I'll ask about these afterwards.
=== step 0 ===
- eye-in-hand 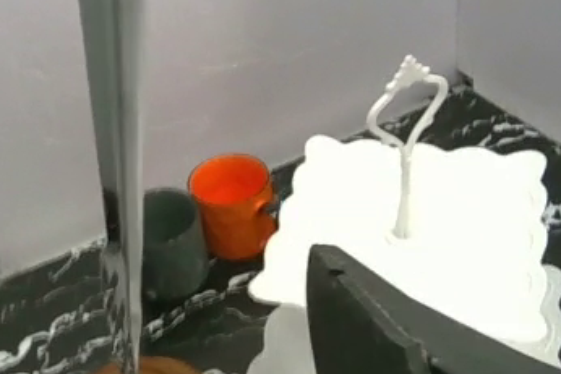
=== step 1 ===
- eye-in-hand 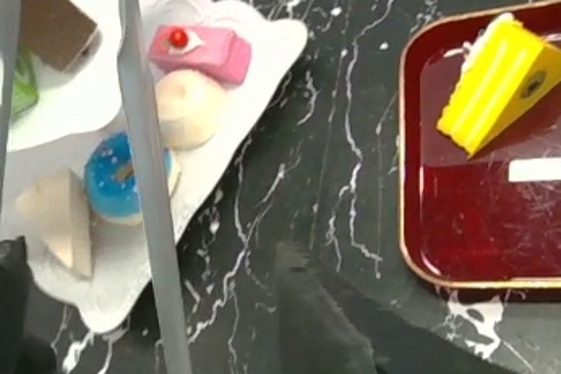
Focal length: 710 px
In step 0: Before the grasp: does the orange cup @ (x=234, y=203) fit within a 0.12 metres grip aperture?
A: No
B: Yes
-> B
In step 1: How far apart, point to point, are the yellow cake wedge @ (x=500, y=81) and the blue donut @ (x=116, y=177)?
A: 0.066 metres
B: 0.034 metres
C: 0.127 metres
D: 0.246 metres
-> D
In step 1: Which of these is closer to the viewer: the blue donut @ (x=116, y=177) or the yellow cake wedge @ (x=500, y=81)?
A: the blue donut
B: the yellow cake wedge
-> B
